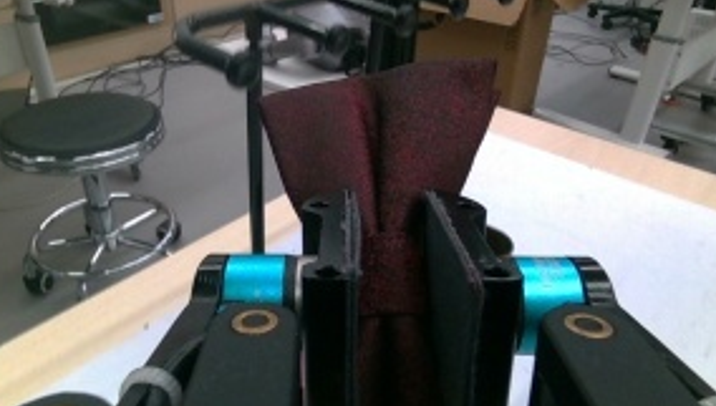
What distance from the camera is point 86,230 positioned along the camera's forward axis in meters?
1.37

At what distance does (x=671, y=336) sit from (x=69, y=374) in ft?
1.18

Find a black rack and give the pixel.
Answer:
(374,6)

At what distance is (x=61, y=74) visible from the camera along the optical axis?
7.576 feet

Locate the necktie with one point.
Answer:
[386,142]

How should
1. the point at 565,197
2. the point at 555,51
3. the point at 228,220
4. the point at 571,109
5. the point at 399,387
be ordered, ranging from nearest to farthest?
the point at 399,387, the point at 565,197, the point at 228,220, the point at 571,109, the point at 555,51

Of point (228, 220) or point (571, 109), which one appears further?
point (571, 109)

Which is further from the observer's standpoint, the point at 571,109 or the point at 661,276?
the point at 571,109

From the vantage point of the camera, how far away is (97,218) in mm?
1244

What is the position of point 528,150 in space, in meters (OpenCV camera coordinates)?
(0.169, -0.053, 0.553)

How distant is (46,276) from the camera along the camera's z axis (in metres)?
1.23

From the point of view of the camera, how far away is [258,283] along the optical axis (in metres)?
0.09

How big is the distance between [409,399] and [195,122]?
81.86 inches

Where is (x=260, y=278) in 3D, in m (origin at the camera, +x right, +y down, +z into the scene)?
(-0.015, 0.012, 0.085)

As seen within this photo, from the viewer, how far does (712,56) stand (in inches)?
84.16

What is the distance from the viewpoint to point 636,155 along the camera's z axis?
58.9 cm

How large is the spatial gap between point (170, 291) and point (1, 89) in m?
2.22

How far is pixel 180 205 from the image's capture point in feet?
5.20

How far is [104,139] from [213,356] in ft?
3.43
